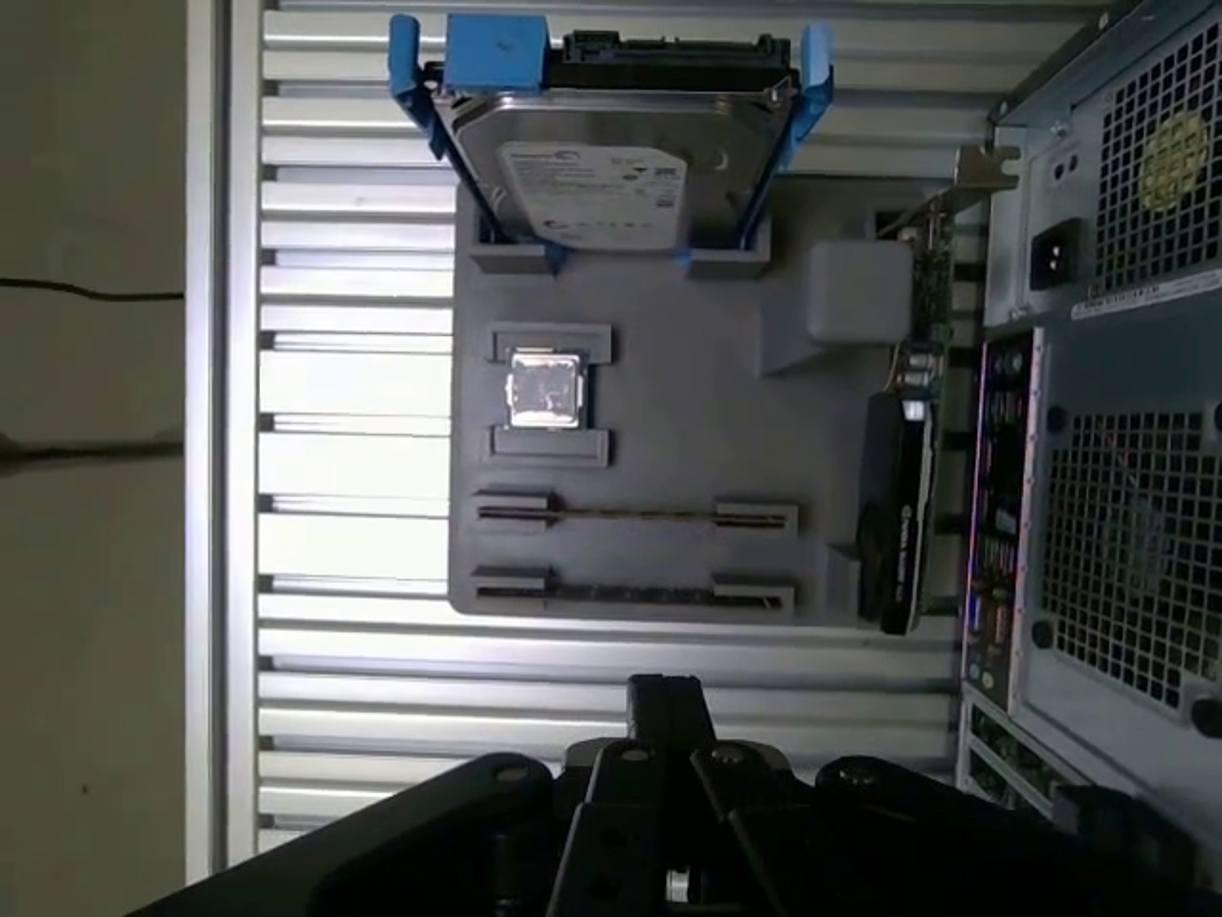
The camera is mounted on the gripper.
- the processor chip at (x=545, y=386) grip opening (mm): 34
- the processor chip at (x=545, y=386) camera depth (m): 0.339
